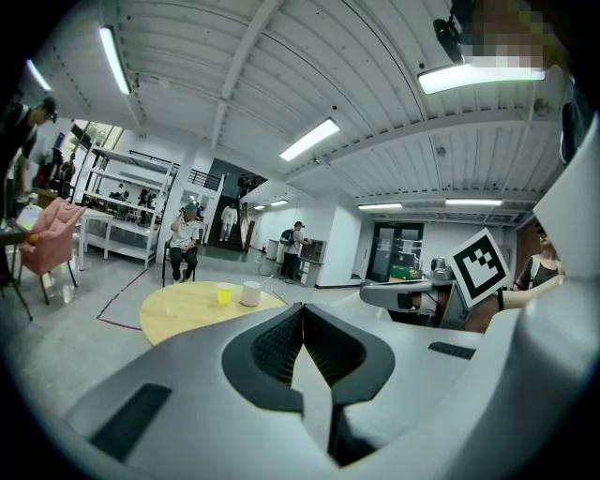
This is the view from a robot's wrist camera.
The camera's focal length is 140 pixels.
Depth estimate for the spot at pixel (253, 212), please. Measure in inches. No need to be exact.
262 inches

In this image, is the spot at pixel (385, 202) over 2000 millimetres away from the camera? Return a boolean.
true

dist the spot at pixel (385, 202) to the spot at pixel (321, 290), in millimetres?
2979 millimetres

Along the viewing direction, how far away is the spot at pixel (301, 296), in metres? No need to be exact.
3.04 metres

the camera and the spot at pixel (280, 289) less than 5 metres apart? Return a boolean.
true

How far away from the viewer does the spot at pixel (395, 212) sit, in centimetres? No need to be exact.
448 centimetres

